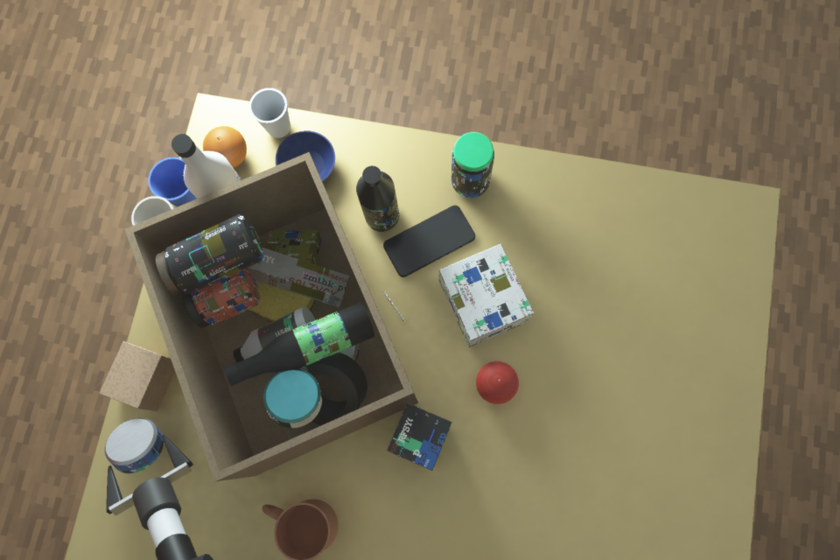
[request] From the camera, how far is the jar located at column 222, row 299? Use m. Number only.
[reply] 1.11
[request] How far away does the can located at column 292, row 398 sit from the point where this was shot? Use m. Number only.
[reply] 1.07
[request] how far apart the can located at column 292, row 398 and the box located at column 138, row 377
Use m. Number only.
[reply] 0.28
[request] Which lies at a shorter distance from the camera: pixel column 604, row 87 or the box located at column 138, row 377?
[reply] box located at column 138, row 377
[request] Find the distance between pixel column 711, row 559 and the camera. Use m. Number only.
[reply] 1.15
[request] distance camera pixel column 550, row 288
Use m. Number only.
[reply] 1.26
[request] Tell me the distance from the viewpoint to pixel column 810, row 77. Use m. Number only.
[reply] 2.04
